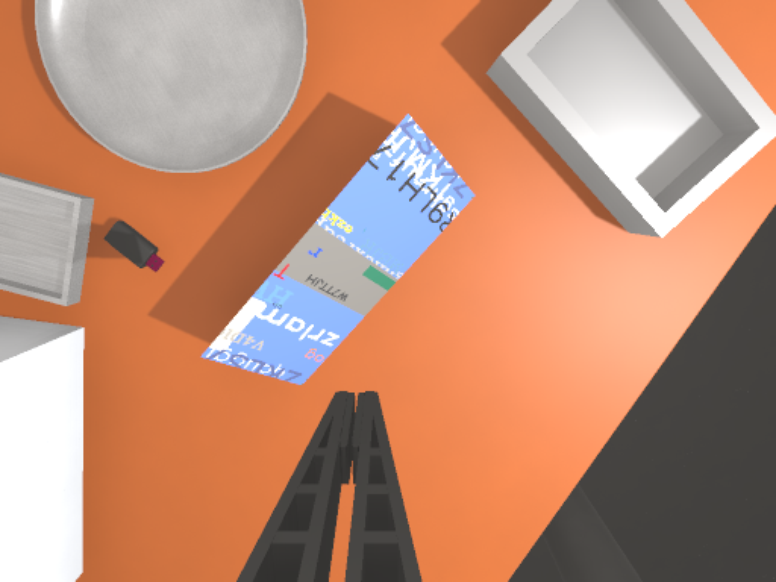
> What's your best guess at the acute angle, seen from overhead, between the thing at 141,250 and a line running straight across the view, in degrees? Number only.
41
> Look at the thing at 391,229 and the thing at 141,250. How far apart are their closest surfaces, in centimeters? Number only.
5.3
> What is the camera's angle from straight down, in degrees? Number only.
12
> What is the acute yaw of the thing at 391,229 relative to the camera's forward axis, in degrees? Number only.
40
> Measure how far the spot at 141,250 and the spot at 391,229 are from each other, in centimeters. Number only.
13.9
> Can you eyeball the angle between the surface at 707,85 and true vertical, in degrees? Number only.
0
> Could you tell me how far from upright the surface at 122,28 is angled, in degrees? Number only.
90
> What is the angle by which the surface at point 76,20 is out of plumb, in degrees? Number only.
69
